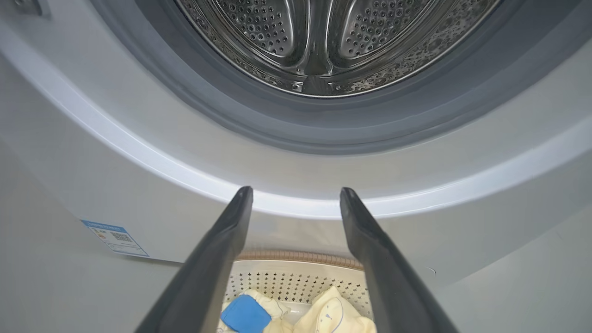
Looking at this photo, what's the depth of the spot at pixel 74,177? (Unit: centimetres) Digits only.

22.9

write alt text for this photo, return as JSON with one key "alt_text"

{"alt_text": "Two dark gripper fingers in front of an open front-load washing machine, with a basket of laundry below"}

I'd like to know the distance between the blue label sticker at 115,237 and the basket at 300,255. (Unit: centimetres) Digits only.

27.0

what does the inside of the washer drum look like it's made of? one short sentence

It looks like shiny perforated metal, probably stainless steel.

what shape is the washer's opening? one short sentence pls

It looks round, though only its lower part is in view.

Is the distance from the camera to the spot at pixel 54,115 smaller than the distance from the camera to the blue label sticker at 115,237? Answer yes or no.

yes

If I'm looking through this camera, how far away is the basket at 300,255? (Unit: centimetres) Digits only.

30.0

